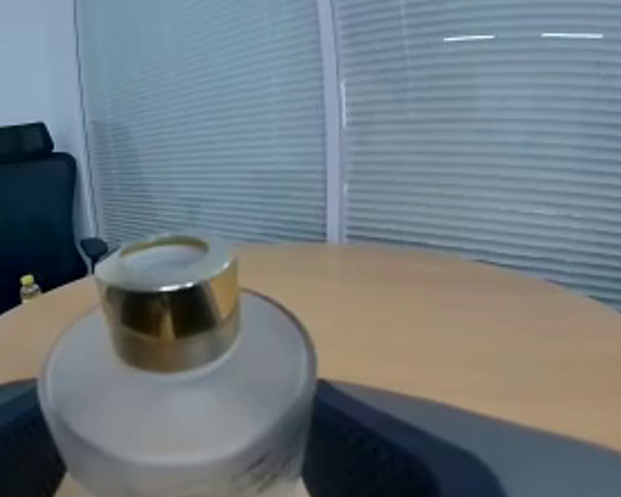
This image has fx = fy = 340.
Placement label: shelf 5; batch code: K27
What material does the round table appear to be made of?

Wood or wood-look laminate

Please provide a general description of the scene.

A frosted container with a shiny gold-coloured collar is in the foreground, close to the dark parts of a gripper. Behind it is a light brown table with a curved edge, and a black chair stands to the left. Glass panels with horizontal blinds form the background.

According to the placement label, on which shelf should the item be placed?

Shelf 5

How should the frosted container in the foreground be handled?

Grip it gently and keep it upright

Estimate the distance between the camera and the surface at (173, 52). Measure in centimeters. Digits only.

88.5

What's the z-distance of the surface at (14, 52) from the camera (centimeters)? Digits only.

90.2

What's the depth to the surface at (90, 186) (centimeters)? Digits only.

120.2

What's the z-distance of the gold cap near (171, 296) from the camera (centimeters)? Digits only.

6.4

